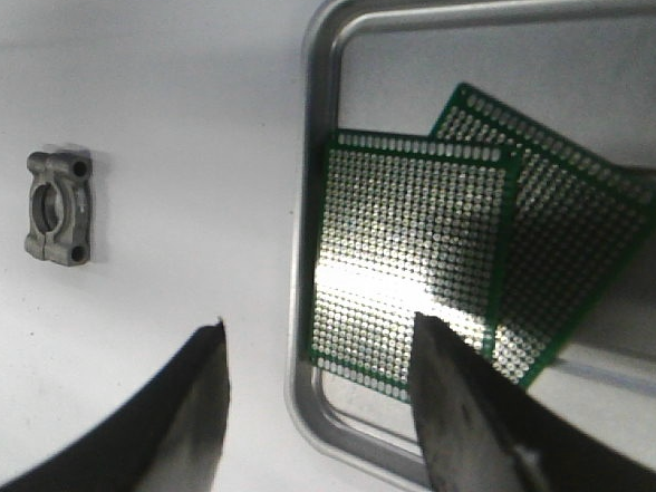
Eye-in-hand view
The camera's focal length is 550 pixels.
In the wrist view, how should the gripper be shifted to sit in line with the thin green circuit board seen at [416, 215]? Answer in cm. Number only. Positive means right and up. 2.8, 1.3
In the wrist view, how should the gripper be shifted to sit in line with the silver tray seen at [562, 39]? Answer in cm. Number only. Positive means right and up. 5.9, 6.3
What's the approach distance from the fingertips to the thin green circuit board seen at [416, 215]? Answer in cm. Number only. 5.2
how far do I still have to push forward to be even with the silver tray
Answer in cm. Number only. 4.4
